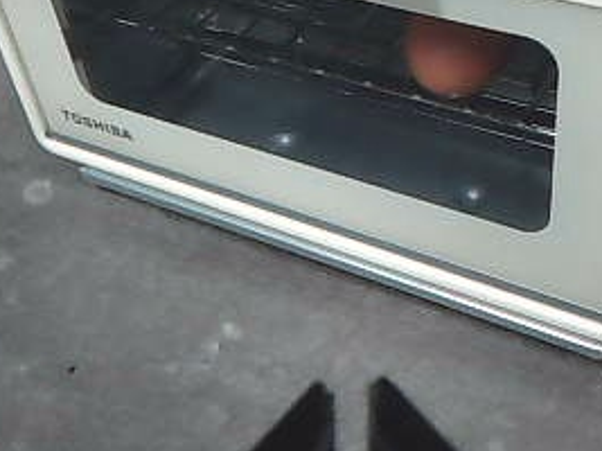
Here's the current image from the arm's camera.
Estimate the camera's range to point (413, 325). 43.7 centimetres
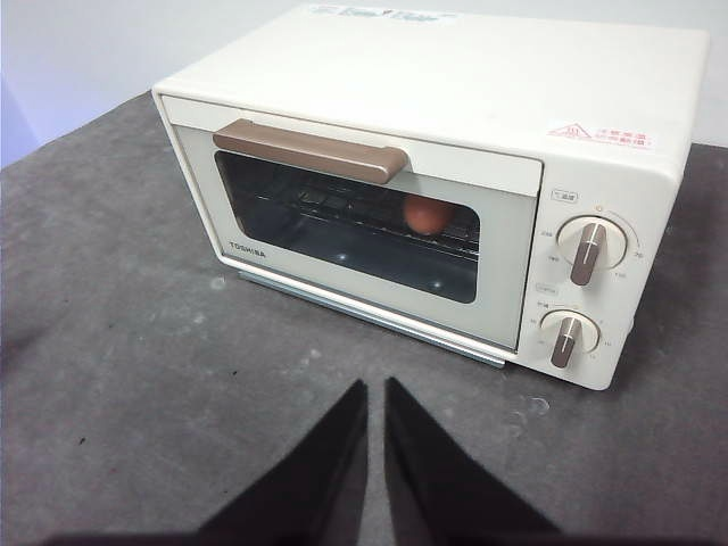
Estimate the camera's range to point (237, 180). 44.7 centimetres
